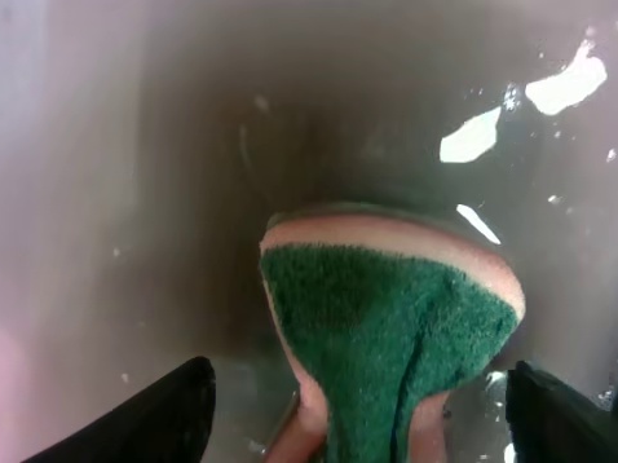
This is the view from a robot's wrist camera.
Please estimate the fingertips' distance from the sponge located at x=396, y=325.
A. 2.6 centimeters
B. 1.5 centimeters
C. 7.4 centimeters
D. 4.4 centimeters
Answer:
A
